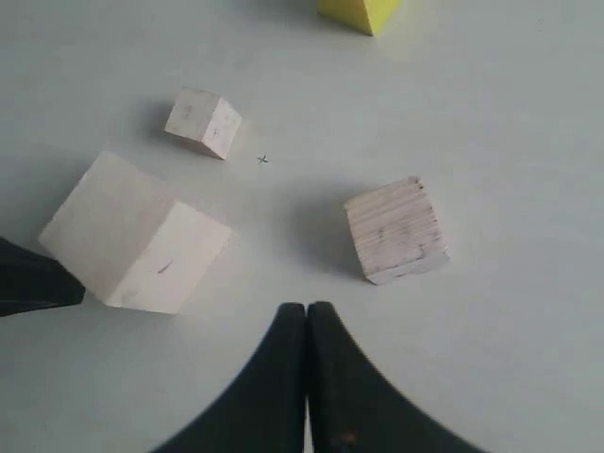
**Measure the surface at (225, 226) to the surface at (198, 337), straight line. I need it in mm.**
86 mm.

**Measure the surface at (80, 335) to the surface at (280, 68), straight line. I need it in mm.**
279 mm.

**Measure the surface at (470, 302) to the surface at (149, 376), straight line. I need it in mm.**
241 mm.

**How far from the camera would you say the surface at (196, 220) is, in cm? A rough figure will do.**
32 cm.

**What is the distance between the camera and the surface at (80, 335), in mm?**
389 mm.

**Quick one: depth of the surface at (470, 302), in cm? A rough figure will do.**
30 cm.

